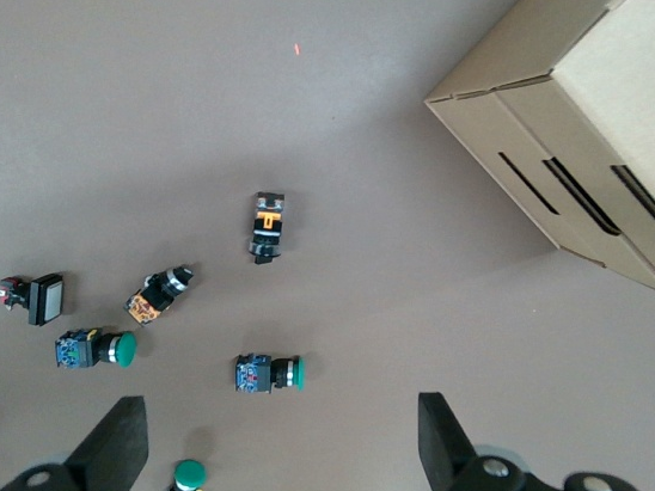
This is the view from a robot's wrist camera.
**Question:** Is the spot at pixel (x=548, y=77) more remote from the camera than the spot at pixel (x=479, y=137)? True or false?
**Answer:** false

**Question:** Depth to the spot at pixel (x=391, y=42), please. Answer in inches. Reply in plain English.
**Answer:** Somewhere near 19.0 inches.

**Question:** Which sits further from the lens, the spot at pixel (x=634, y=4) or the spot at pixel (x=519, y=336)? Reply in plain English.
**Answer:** I'd go with the spot at pixel (x=519, y=336).

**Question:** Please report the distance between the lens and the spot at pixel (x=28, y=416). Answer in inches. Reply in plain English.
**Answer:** Somewhere near 21.6 inches.

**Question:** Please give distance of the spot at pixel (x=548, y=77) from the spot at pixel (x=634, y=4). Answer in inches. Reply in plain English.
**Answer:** They're about 2.2 inches apart.

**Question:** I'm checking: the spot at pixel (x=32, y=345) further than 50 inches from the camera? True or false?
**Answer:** false

